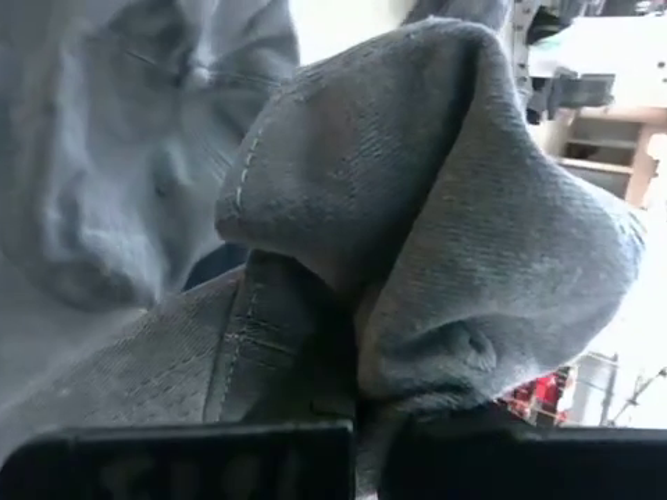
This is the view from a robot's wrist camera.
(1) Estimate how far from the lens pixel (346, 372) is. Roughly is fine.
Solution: Approximately 7 cm
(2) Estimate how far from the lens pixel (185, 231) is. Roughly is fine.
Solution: Approximately 23 cm
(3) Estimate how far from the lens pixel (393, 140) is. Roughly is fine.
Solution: Approximately 8 cm
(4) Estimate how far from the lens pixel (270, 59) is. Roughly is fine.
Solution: Approximately 26 cm
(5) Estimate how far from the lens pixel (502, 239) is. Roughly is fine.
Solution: Approximately 7 cm
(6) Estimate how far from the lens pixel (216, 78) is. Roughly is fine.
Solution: Approximately 24 cm
